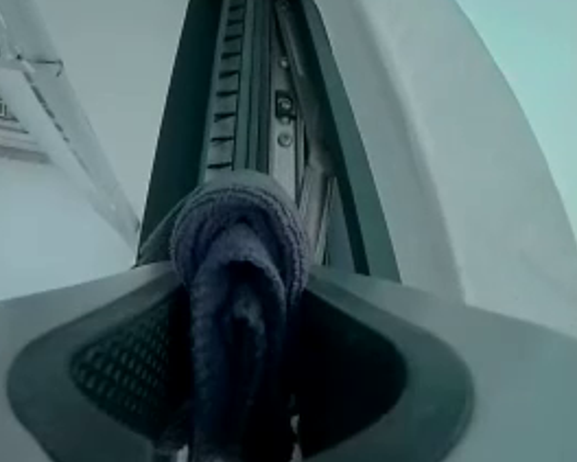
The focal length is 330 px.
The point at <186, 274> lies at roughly 9.5 cm from the camera.
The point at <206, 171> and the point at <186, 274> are 8.4 cm apart.
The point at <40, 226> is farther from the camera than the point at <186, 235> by 285.8 cm.
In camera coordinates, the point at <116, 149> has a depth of 85.1 cm.
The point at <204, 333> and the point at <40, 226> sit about 378.2 cm from each other.
